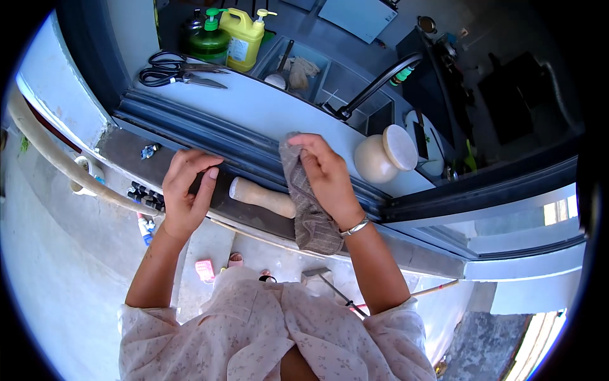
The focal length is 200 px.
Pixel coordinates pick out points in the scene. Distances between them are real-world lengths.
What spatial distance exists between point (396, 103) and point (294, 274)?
52.06 inches

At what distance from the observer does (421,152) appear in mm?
814

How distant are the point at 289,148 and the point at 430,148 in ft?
3.068

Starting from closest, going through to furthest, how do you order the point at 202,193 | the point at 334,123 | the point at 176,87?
the point at 202,193 < the point at 176,87 < the point at 334,123

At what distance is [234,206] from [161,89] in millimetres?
283

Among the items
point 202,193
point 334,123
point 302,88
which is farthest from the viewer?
point 302,88

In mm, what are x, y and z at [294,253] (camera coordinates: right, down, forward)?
(-8, 489, 1386)

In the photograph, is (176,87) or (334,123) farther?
(334,123)

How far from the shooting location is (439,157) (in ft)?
2.867

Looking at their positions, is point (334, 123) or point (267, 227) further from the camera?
point (334, 123)

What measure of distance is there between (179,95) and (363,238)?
0.410 meters

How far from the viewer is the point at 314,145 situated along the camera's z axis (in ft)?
0.909

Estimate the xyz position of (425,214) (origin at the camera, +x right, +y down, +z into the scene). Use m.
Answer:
(0.218, 0.046, 0.274)

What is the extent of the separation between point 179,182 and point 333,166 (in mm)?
202

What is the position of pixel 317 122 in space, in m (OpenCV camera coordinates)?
(0.045, -0.133, 0.386)

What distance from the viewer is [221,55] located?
1.440ft

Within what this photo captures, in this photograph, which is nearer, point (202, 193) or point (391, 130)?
point (202, 193)

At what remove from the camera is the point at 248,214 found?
33.8cm

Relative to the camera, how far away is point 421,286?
6.645 ft

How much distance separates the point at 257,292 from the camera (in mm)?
302

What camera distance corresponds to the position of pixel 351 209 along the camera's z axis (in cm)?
26.9

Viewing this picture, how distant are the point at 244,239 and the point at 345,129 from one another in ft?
3.491

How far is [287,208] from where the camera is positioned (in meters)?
0.325
